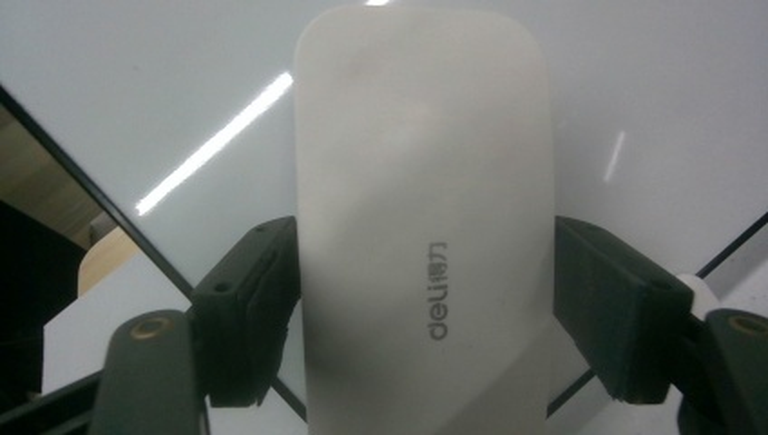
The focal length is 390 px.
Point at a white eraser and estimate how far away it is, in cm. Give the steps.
Location: (424, 131)
Edges: (299, 221), (553, 221)
Size in pixels = 553 - 299 = 254 px
True size: about 5.6 cm
Depth = focal length * true size / size in pixels = 390 * 5.6 / 254 = 8.6 cm
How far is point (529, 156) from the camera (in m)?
0.087
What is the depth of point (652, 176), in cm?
12.6
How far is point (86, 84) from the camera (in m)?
0.102
